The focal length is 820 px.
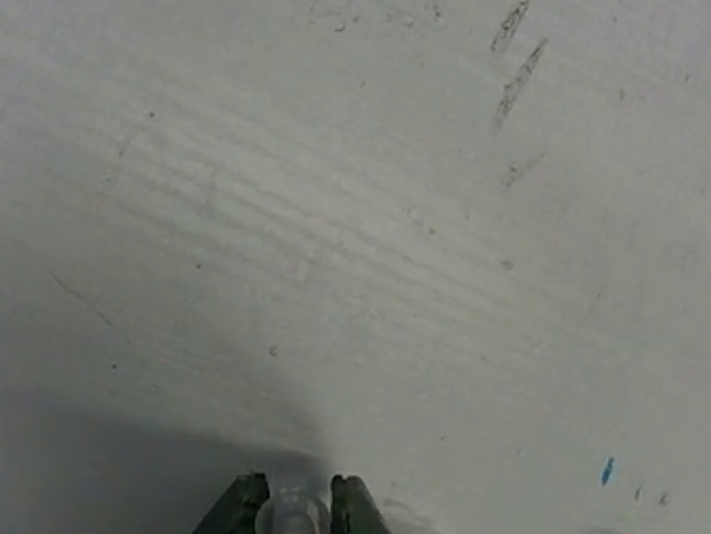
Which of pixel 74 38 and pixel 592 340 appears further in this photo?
pixel 592 340

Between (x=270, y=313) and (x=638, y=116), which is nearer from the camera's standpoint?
(x=270, y=313)

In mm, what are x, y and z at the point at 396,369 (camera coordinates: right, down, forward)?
(8, 20, 155)

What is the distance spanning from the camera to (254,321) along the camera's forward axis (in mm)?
145

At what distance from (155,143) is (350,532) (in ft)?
0.231

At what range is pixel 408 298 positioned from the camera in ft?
0.508

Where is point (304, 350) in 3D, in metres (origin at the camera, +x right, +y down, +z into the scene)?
(-0.009, 0.015, 0.149)

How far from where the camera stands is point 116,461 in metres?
0.138

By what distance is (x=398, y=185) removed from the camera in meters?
0.152

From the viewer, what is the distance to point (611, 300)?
0.561ft

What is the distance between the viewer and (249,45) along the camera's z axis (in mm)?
141

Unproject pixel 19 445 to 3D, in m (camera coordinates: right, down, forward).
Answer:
(-0.056, 0.029, 0.133)

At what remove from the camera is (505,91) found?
0.519ft

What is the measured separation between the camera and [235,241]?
0.143 metres

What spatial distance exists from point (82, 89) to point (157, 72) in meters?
0.012

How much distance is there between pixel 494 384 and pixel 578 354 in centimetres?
2.0

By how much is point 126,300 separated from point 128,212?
15 mm

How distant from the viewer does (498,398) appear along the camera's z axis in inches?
6.44

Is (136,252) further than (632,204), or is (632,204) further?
(632,204)

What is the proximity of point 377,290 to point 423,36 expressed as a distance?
0.046m

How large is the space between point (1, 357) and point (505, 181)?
0.315 feet
